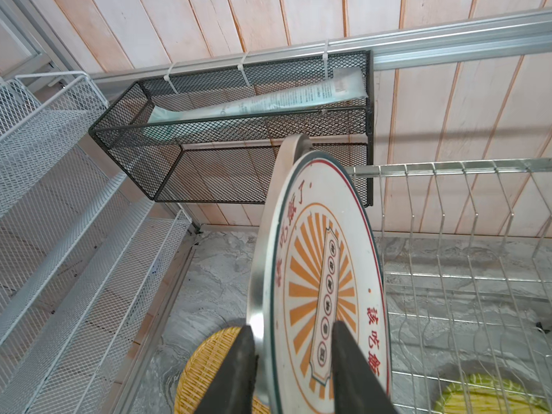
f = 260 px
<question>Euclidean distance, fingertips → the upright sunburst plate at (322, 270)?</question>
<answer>~64 mm</answer>
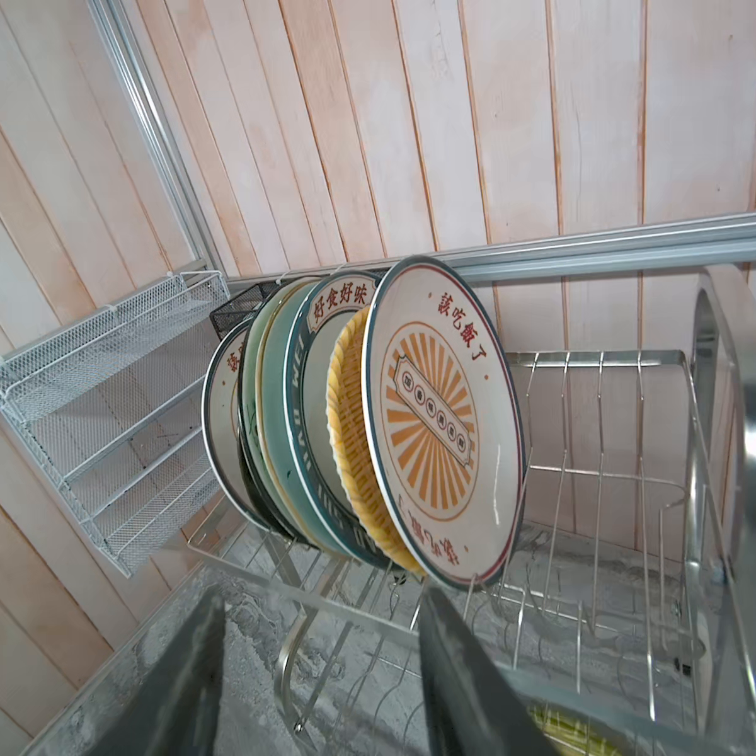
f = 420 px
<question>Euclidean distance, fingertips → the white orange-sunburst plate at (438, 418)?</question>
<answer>~209 mm</answer>
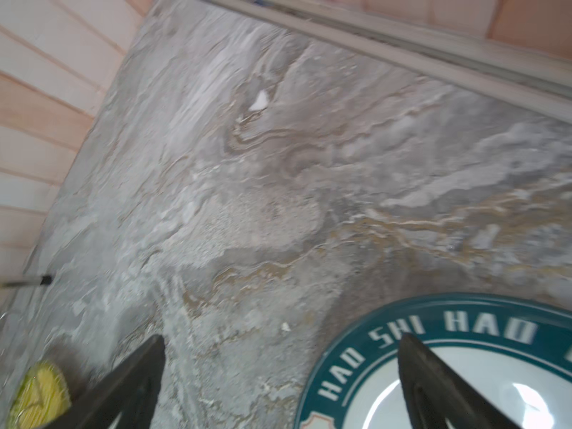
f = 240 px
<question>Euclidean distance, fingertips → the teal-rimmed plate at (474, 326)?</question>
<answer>~103 mm</answer>
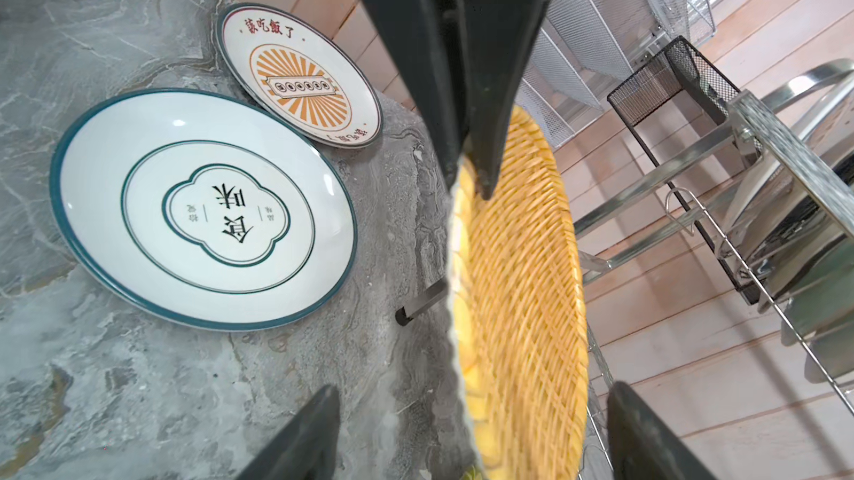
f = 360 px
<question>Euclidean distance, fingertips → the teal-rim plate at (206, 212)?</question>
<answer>~270 mm</answer>
